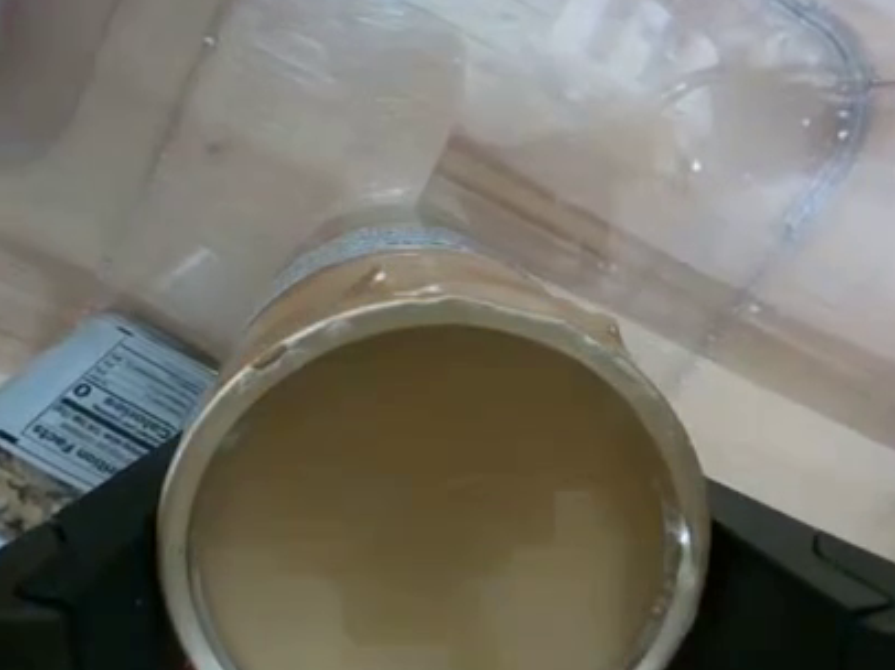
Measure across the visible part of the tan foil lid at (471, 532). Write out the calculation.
Actual size ≈ 5.1 cm
Endpoints: (192, 532), (662, 532)
Size in the image = 662 - 192 = 470 px
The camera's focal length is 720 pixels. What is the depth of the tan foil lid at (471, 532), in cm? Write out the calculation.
Distance from the camera = focal length · actual size / size in the image = 720 · 5.1 / 470 = 7.8 cm
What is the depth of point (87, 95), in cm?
17.5
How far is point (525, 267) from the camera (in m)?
0.182
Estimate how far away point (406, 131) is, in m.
0.173
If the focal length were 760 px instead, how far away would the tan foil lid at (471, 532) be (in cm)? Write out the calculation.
Distance from the camera = focal length · actual size / size in the image = 760 · 5.1 / 470 = 8.2 cm
